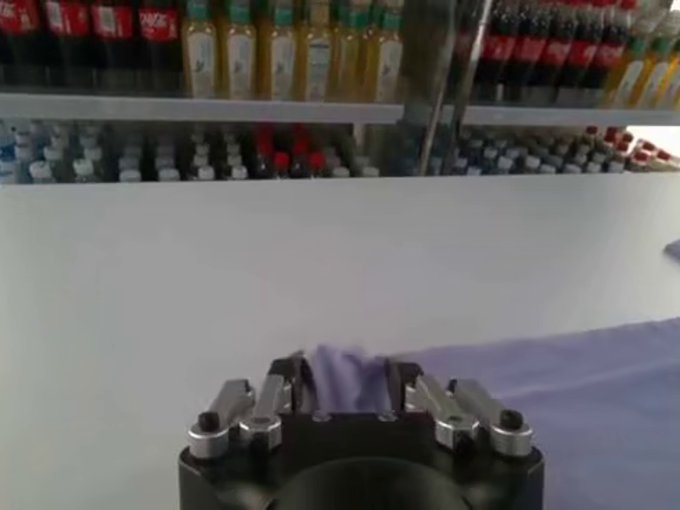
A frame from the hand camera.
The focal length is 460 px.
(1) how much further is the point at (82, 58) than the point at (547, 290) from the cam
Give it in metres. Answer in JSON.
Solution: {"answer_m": 0.428}
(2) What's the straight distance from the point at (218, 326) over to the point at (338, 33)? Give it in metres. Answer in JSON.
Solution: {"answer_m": 0.771}
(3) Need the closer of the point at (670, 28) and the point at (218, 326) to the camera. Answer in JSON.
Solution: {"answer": "point at (218, 326)"}
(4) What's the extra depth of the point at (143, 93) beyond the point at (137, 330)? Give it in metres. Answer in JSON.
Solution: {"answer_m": 0.556}
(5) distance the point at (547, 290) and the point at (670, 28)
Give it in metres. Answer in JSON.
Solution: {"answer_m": 1.112}
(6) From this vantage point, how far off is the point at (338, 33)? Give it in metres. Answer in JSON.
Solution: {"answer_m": 0.870}
